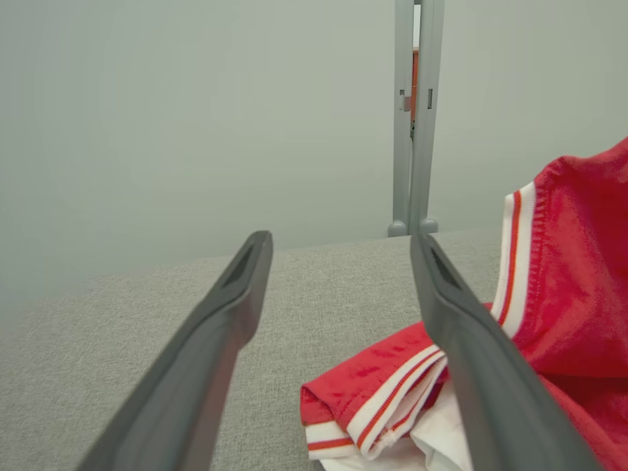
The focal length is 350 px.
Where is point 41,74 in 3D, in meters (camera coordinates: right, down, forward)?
(-0.447, -0.263, 0.559)

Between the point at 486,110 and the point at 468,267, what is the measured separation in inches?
16.32

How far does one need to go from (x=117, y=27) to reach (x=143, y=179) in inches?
9.95

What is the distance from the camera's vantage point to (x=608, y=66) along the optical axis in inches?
22.70

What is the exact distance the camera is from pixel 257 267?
90 millimetres

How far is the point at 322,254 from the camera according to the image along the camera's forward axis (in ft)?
1.29

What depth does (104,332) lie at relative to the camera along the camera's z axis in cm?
30.8

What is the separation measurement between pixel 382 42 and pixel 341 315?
0.48 meters

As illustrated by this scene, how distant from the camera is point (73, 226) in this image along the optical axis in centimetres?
69.1

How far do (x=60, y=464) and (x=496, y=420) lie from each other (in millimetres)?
255

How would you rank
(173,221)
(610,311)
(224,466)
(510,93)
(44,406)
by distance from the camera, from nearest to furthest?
(610,311) → (224,466) → (44,406) → (510,93) → (173,221)

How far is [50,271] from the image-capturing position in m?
0.74

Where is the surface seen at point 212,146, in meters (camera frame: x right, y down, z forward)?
(-0.184, -0.162, 0.627)

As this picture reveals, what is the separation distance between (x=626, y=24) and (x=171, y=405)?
0.85 metres

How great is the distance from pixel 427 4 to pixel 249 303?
2.049 ft

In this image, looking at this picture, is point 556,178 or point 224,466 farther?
point 224,466

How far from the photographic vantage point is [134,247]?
0.72 metres

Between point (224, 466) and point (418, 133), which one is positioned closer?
point (224, 466)

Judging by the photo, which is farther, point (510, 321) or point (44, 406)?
point (44, 406)

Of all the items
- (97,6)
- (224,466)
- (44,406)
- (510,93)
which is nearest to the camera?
(224,466)

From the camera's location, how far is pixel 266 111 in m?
0.60

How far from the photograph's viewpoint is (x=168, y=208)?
681mm

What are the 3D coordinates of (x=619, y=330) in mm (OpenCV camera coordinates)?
(150, 47, 159)
